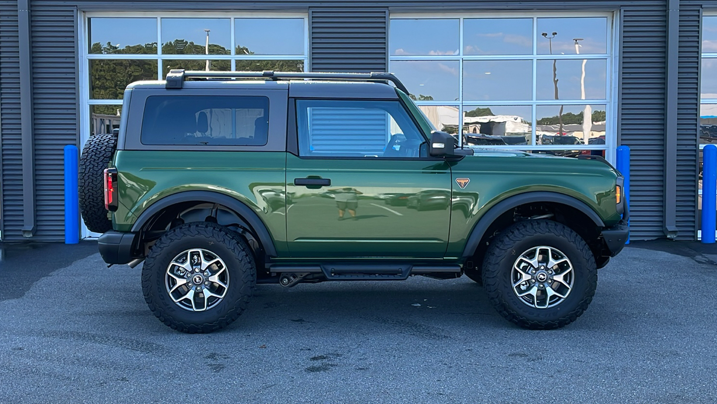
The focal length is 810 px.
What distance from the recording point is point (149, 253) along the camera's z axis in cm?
603

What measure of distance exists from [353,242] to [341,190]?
41 cm

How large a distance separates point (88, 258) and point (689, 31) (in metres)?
8.31

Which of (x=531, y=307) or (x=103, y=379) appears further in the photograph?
(x=531, y=307)

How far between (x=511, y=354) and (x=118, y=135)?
338cm

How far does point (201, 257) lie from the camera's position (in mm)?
6001

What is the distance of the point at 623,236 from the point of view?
623cm

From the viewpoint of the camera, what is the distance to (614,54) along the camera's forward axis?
11061 millimetres

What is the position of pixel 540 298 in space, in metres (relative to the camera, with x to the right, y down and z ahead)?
(1.38, 0.74, 6.14)

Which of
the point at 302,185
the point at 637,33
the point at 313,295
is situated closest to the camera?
the point at 302,185

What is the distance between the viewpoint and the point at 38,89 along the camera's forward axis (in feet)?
35.2

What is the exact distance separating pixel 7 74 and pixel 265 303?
19.3 feet

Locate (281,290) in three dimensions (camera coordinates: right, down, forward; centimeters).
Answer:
(-75, 85, 782)

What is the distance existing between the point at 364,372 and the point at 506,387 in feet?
2.91

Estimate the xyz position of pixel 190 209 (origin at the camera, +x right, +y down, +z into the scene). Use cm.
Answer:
(-131, 6, 626)

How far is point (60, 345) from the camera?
566 cm

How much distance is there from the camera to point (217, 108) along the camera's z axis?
6185 millimetres

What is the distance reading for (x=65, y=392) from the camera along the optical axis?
467 centimetres

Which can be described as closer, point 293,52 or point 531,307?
point 531,307

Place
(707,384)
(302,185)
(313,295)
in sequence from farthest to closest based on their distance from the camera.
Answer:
(313,295) > (302,185) > (707,384)

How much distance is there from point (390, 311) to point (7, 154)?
6.55 meters

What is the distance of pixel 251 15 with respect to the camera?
36.4 feet

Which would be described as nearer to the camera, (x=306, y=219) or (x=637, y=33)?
(x=306, y=219)
